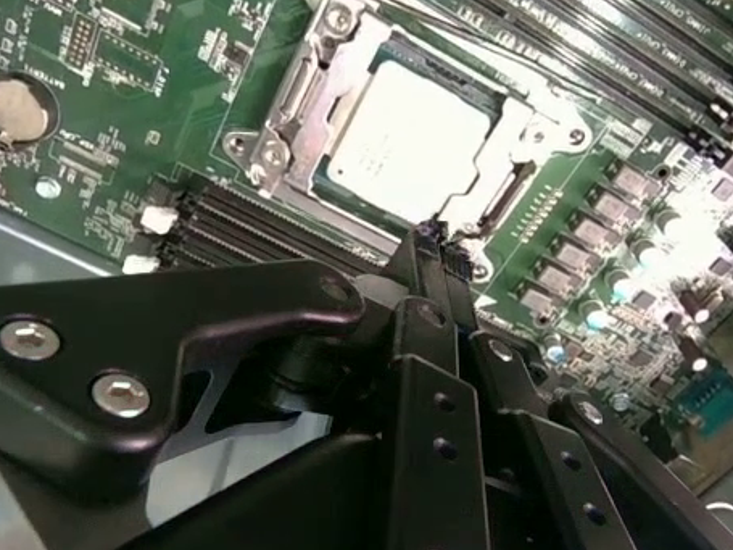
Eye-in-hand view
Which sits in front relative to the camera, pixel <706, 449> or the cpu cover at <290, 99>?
The cpu cover at <290, 99>.
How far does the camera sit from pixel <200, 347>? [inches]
3.4 in.
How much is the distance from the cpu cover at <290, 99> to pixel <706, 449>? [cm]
20.3 cm.
